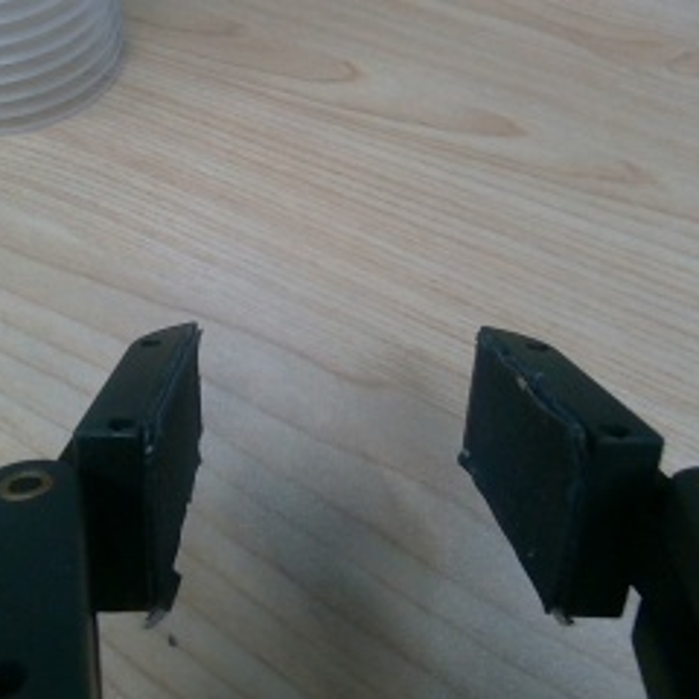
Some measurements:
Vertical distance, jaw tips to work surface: 0.7 inches.
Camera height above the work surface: 4.6 inches.
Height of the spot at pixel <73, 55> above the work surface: 0.6 inches.
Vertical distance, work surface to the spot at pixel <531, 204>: 0.0 inches.
